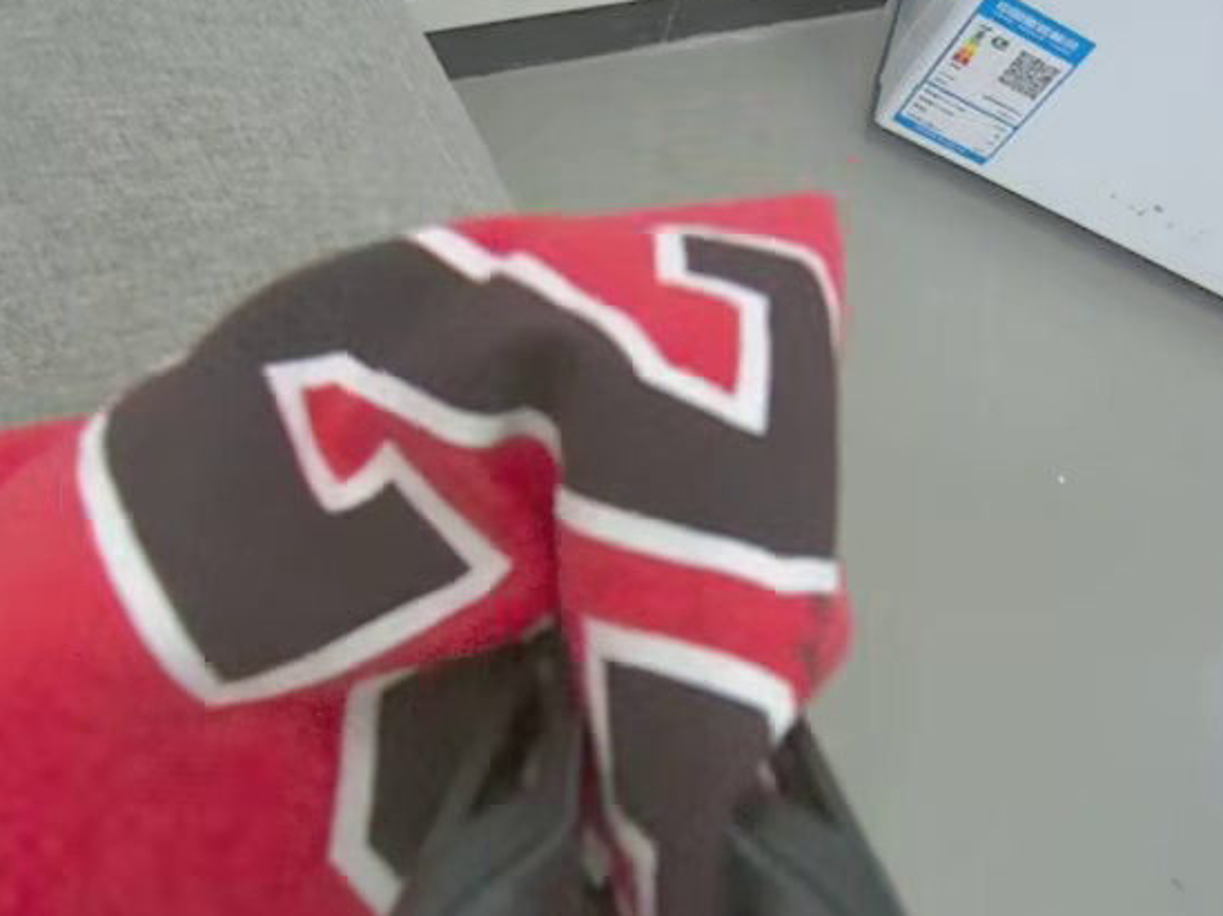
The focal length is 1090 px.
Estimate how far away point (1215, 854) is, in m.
0.709
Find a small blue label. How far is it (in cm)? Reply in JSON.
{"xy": [1014, 54], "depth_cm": 73.0}
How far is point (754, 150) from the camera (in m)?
0.799
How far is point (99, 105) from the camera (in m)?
0.185
